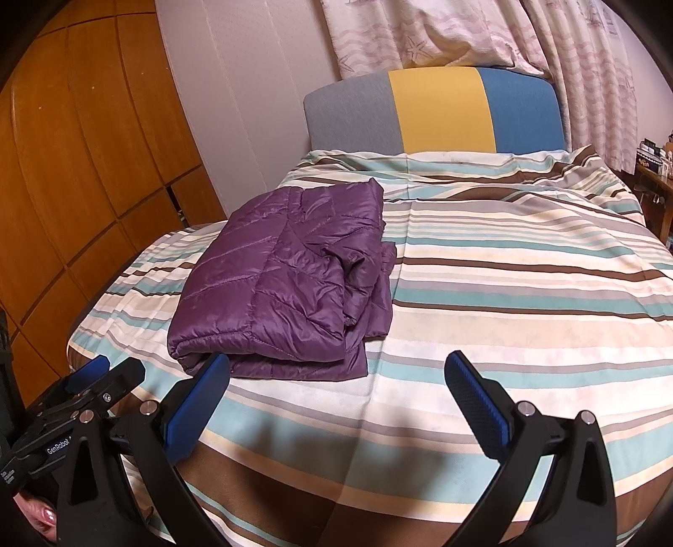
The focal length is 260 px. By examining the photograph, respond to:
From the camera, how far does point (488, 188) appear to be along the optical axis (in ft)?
1.50

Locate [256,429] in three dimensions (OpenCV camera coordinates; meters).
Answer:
(-0.073, 0.135, 0.205)

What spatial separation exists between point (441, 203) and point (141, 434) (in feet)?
1.77

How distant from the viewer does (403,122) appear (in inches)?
33.52

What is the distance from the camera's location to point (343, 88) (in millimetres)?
865

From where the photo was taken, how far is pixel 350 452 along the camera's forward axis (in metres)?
0.18

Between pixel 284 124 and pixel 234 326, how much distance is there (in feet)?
4.66

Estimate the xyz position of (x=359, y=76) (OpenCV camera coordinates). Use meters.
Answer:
(0.104, -0.883, 0.853)

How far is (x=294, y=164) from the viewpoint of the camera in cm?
142.0

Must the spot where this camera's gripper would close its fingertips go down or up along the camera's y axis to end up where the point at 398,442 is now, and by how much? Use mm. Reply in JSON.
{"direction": "down", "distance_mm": 91}

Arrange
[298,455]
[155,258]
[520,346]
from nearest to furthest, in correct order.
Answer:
[298,455]
[520,346]
[155,258]

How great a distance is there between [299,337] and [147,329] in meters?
0.37

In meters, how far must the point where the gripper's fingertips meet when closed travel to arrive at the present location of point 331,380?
0.12

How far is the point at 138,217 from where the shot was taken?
1.11 metres

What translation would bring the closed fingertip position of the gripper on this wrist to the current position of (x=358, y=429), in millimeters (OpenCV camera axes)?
(18, 87, 64)

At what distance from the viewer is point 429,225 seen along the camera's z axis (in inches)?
16.74

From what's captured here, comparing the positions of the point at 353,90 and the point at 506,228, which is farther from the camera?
the point at 353,90

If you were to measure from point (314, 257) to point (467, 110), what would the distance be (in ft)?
3.18

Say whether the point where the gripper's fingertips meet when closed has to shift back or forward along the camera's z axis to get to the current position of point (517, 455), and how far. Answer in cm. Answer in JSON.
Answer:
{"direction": "back", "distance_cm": 8.8}

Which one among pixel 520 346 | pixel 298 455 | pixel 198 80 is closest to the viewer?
pixel 298 455

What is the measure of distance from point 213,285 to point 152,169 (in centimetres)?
149.4

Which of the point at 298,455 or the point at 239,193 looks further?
the point at 239,193

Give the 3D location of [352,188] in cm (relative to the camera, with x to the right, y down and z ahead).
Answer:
(2.1, -12.0, 31.4)

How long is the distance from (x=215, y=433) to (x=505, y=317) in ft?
1.07

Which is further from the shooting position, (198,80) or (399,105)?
(198,80)

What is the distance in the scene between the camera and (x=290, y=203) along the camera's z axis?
0.35 m

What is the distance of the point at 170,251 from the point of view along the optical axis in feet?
2.10
